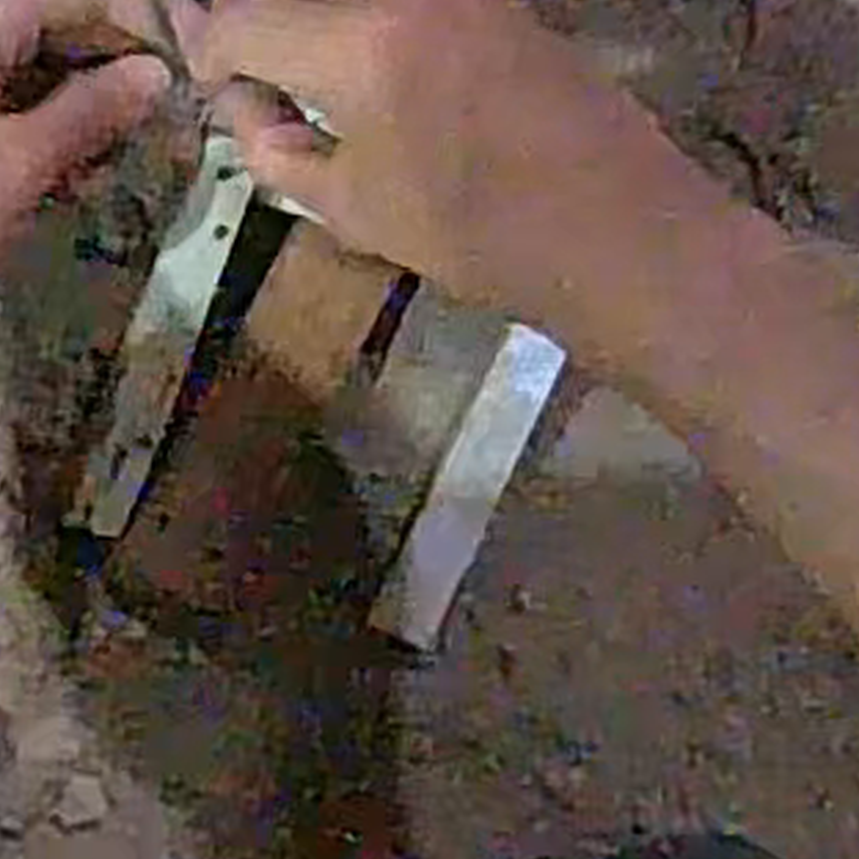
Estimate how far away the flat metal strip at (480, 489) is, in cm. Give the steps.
Endpoints: (539, 335), (395, 641)
Real size ≈ 10.1 cm
Size in the image = sqrt((539 - 395)^2 + (641 - 335)^2) = 338 px
Focal length ≈ 1620 px
Distance from the camera = focal length * real size / size in the image = 1620 * 10.1 / 338 = 48.4 cm
